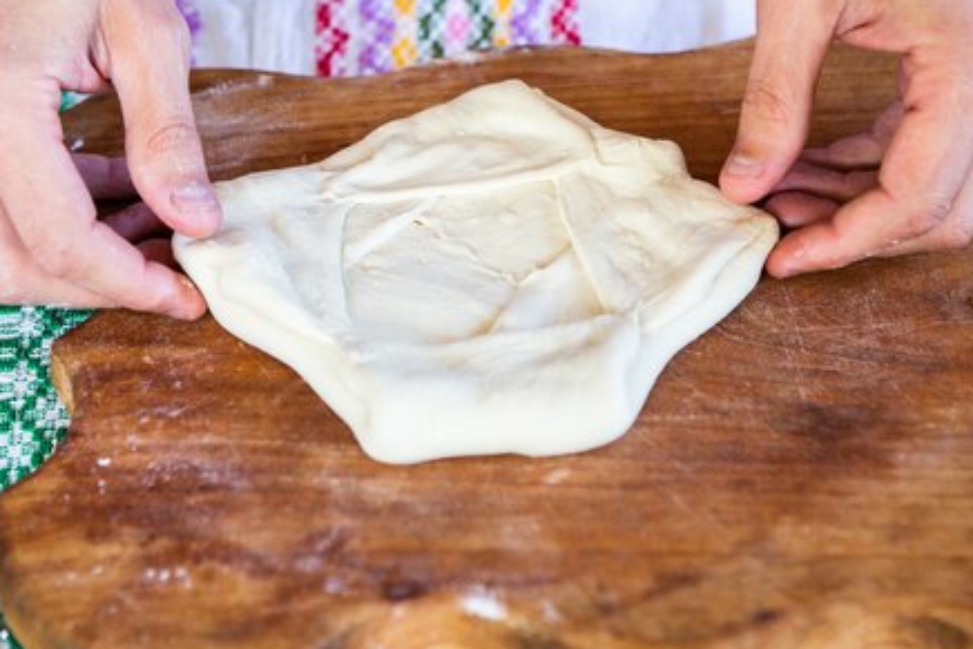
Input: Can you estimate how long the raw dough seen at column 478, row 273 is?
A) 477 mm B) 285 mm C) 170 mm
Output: C
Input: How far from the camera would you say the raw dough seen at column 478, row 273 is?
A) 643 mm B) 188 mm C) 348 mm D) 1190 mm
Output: A
